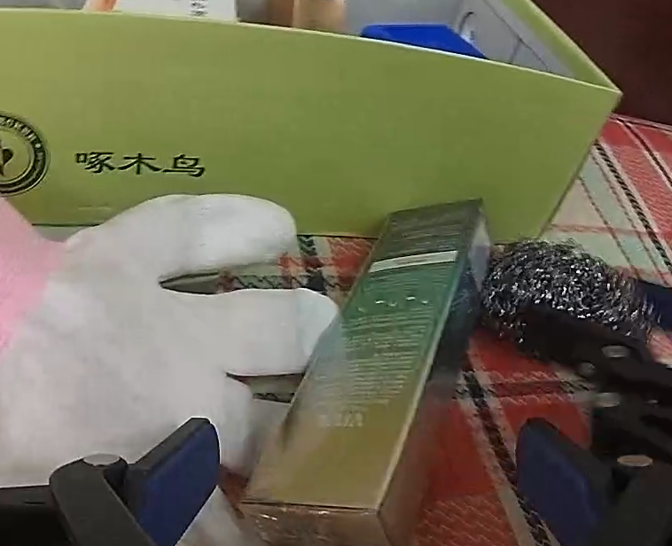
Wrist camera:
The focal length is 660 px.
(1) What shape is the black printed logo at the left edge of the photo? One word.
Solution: Circular
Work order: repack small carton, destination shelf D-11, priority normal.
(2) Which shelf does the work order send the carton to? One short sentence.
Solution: The carton goes to shelf D-11.
(3) Estimate the real-world distance between the surface at (620, 68) and the open lime-green cardboard box at (235, 113). Report lengths in mm.
Solution: 340
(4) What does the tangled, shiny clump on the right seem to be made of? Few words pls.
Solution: Thin metal wire
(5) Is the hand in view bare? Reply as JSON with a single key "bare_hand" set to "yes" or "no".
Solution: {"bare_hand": "no"}
(6) For this image, is the camera closer to the surface at (17, 275) or not, when compared with the surface at (574, 398)?
Solution: yes
